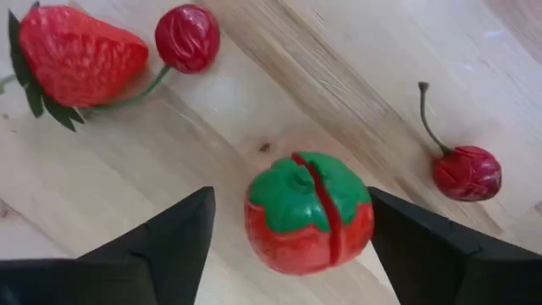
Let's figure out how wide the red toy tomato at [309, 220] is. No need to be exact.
4 centimeters
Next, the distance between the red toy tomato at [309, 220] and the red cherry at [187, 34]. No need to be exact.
7 centimeters
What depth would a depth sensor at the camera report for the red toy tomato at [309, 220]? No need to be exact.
8 centimeters
